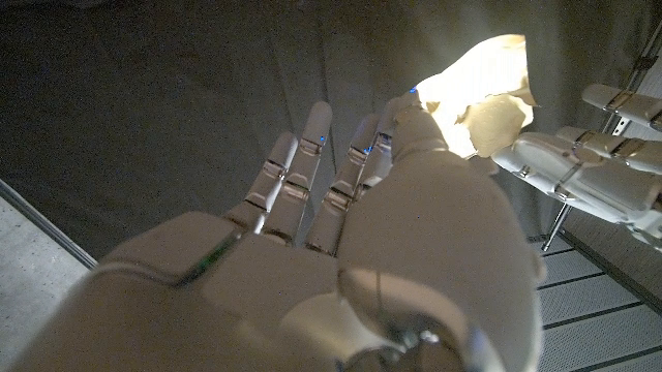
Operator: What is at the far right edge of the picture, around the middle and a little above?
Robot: Part of a robotic hand
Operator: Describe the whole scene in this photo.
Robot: A pale robotic hand with jointed fingers fills much of the view, and part of a second robotic hand is visible on the right. Between them is a brightly lit, pale yellowish item with an uneven outline. The background is mostly dark, with a light speckled surface at the lower left and grey slatted panels at the lower right.
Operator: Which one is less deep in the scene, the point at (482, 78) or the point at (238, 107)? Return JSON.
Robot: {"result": "point at (482, 78)"}
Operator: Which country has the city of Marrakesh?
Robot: Morocco
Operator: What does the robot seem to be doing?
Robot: It seems to be handling a pale, thin-looking item with its two hands.
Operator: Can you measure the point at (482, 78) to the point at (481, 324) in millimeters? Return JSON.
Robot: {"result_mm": 128}
